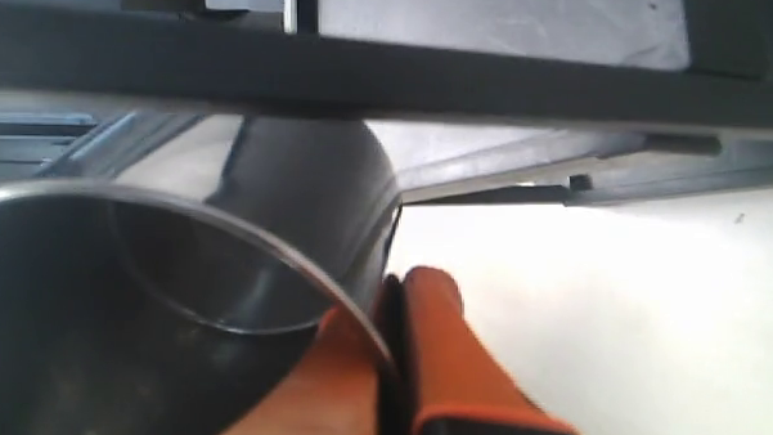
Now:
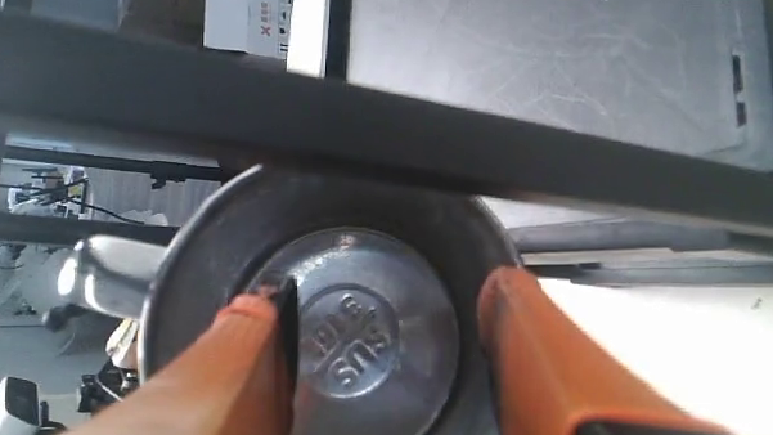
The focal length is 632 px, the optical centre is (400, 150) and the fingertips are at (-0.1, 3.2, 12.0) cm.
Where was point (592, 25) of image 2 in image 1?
out of view
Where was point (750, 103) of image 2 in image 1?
[661, 4]
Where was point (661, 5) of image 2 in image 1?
out of view
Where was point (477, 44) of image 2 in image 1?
out of view
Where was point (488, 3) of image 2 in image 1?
out of view
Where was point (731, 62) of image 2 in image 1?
out of view
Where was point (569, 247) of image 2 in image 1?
[515, 168]
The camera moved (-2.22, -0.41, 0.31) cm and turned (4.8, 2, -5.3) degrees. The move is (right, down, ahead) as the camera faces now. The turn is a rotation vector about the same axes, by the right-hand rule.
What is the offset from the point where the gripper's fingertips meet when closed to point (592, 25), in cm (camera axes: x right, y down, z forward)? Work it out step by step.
In image 1: out of view, so can't triangulate
Depth by eye: about 19.2 cm
Right of the camera = (x - centre x) * depth / focal length = (592 - 400) * 19.2 / 632 = 5.8 cm
Down from the camera = (y - centre y) * depth / focal length = (25 - 150) * 19.2 / 632 = -3.8 cm
Offset = (right, down, depth) - fingertips = (5.8, -3.8, 19.2) - (-0.1, 3.2, 12.0) = (5.9, -7.0, 7.2) cm
Between the fingers? no
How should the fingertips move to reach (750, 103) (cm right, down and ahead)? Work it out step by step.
In image 1: (661, 4)
Lens distortion: small
With the camera's turn undone = (661, 4) rotated by (-4.8, -2, 5.3) degrees = (642, 83)
Disparity in x = 642 - 750 = -108 px
Pixels from centre = 642 - 400 = 242 px
Depth = (focal length * move right - pixels from centre * move ahead) / disparity = (632 * (-2.22) - 242 * 0.31) / (-108) = (-1403.04 - 75.02) / (-108) = -1478.06 / (-108) = 13.7 cm
Right of the camera = (x - centre x) * depth / focal length = (750 - 400) * 13.7 / 632 = 7.6 cm
Down from the camera = (y - centre y) * depth / focal length = (103 - 150) * 13.7 / 632 = -1.0 cm
Offset = (right, down, depth) - fingertips = (7.6, -1.0, 13.7) - (-0.1, 3.2, 12.0) = (7.7, -4.2, 1.7) cm
Between the fingers? no
